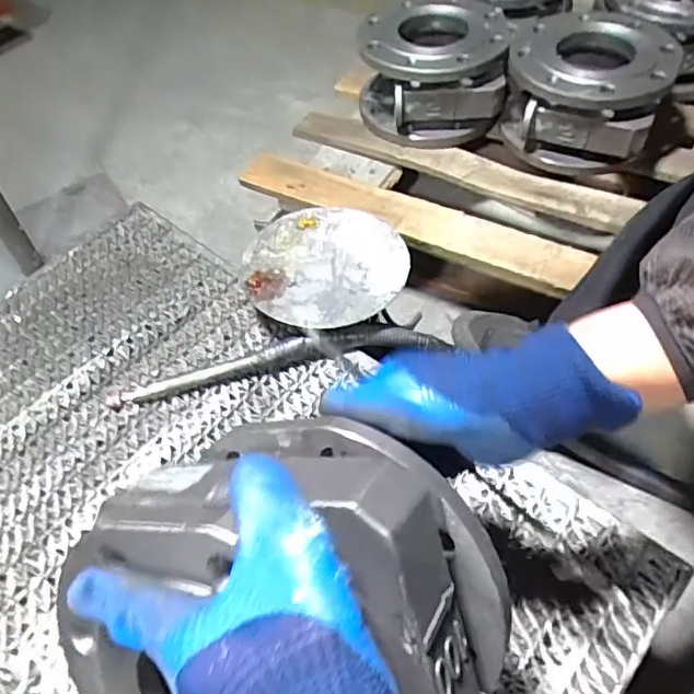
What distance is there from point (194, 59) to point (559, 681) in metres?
1.19

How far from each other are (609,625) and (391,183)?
0.63 meters

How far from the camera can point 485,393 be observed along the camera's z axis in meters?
0.31

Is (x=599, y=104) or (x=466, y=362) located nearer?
(x=466, y=362)

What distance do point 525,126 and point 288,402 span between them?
518 millimetres

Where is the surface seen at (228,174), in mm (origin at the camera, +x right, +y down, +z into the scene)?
(-211, -306, 1080)

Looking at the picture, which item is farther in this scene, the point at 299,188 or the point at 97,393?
the point at 299,188

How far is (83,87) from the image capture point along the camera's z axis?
127.8cm

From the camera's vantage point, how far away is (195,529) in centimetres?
25.0

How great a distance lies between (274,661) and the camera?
19.6 cm

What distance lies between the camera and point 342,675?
0.627ft

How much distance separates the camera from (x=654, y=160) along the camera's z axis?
85.9cm

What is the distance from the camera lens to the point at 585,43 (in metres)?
0.84

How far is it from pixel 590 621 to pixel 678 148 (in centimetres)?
68.8

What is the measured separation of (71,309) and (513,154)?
0.62 metres

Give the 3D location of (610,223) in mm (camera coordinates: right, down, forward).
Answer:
(337, -158, 780)

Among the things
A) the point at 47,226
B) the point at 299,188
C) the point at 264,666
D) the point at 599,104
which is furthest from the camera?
the point at 47,226

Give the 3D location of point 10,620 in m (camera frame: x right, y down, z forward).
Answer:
(-0.257, 0.208, 0.464)

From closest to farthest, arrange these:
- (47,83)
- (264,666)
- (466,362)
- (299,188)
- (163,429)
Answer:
(264,666) → (466,362) → (163,429) → (299,188) → (47,83)

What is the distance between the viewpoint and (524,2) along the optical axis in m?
0.91

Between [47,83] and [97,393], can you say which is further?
[47,83]

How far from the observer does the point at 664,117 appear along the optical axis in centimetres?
87.1

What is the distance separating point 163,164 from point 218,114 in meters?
0.18
